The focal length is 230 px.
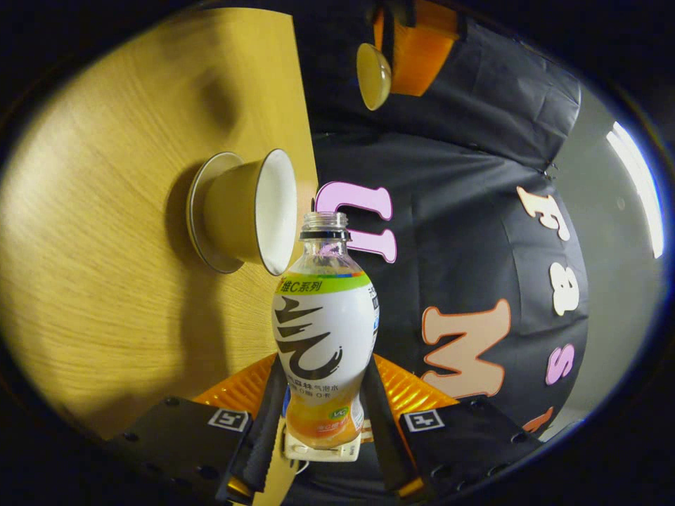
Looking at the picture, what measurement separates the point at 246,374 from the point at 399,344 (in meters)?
0.58

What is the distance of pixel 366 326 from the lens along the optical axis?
11.0 cm

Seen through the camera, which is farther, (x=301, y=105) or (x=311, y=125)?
(x=311, y=125)

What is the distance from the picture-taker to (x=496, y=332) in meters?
0.55

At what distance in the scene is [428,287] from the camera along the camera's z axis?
62.8 cm

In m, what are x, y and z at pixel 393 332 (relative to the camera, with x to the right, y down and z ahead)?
(0.163, 0.257, 0.598)

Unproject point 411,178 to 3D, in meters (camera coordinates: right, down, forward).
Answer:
(0.275, -0.314, 0.758)

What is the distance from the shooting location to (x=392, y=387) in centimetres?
9.1

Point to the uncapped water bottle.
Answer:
(325,316)

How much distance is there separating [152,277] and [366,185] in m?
0.77

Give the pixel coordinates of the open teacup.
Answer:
(256, 211)

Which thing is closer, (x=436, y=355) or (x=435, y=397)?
(x=435, y=397)

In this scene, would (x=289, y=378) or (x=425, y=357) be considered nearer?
(x=289, y=378)

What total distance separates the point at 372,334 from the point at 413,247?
23.84 inches

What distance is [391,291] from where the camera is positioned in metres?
0.64

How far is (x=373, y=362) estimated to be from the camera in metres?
0.12

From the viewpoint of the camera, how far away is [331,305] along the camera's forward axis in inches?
4.05

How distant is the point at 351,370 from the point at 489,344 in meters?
0.69

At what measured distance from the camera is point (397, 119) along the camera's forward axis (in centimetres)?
74.8
